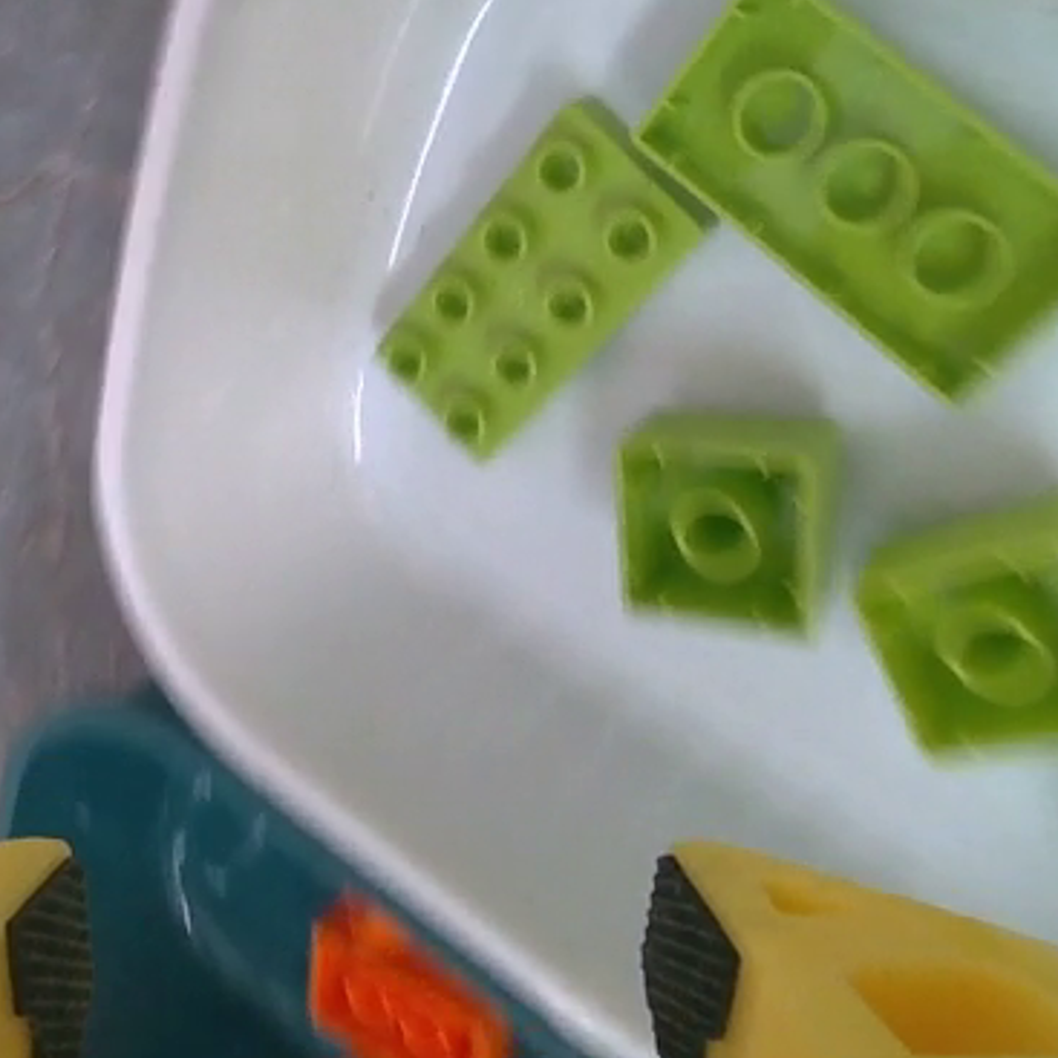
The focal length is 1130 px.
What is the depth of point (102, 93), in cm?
25.4
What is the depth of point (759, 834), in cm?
21.2
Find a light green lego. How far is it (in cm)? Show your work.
Location: (817, 139)
Edges: (703, 46), (1042, 320)
Size in pixels = sqrt((1042 - 703)^2 + (320 - 46)^2) = 436 px
True size: about 6.2 cm
Depth = focal length * true size / size in pixels = 1130 * 6.2 / 436 = 16.1 cm
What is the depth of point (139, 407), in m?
0.19
